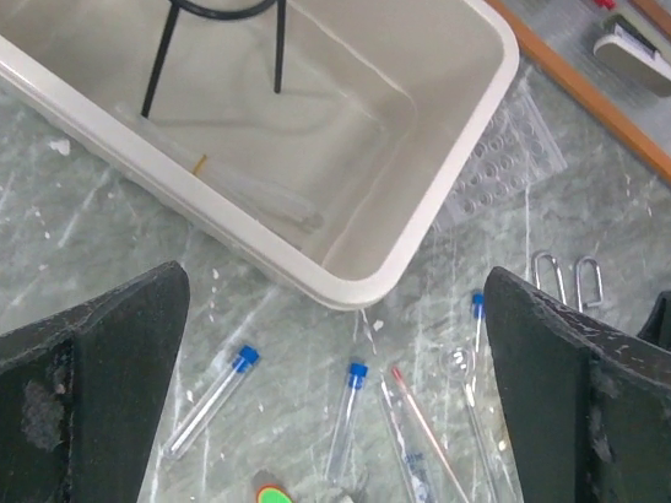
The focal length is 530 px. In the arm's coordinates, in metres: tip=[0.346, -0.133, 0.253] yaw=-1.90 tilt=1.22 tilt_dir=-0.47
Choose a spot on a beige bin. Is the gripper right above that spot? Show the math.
Beige bin: at (336, 153)
Going straight down, the gripper lands at: (222, 334)
Gap right in the image ≈ 0.077 m
Gap up in the image ≈ 0.146 m
Image right, in the arm's axes = (cos(yaw), sin(yaw)) = (cos(-1.90), sin(-1.90)) = (-0.323, -0.946)
Image up, in the arm's axes = (-sin(yaw), cos(yaw)) = (0.946, -0.323)
Move = gap right * image right + gap up * image up = 0.077 * (-0.323, -0.946) + 0.146 * (0.946, -0.323) = (0.113, -0.120) m
Goal = tip + move = (0.346, -0.133) + (0.113, -0.120) = (0.459, -0.253) m
Distance to move = sqrt(0.113^2 + (-0.120)^2) = 0.165 m
Lined up (within 0.02 m)? 0.165 >= 0.02, so no
